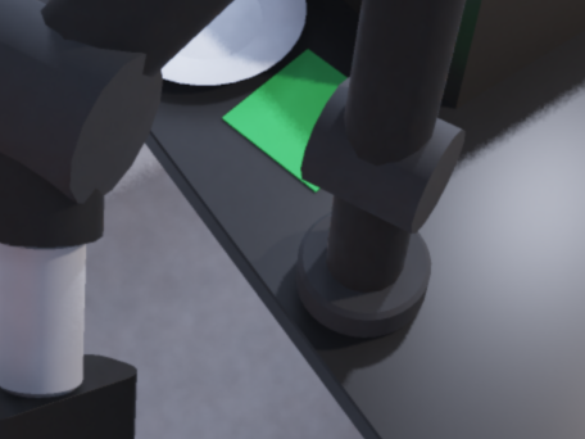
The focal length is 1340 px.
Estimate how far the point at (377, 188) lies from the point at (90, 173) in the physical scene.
302 millimeters
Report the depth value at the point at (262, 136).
1144 millimeters
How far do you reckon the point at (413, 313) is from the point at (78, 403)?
423 millimeters
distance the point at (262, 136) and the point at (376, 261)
205 millimeters
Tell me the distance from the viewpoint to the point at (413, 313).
1044 millimeters
